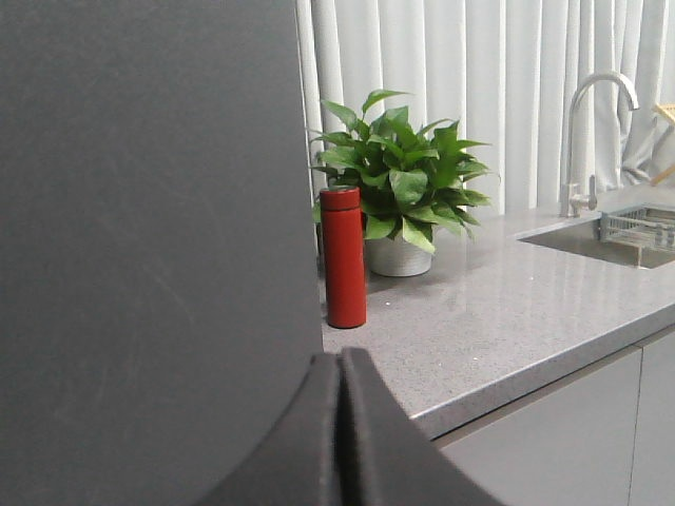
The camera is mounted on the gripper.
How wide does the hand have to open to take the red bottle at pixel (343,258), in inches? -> The red bottle at pixel (343,258): about 2.4 inches.
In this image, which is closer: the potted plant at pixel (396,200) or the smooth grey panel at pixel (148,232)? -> The smooth grey panel is closer.
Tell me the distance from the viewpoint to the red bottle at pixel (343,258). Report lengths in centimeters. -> It's 79.3 centimeters away.
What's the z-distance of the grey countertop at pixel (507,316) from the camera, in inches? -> The depth is 32.6 inches.
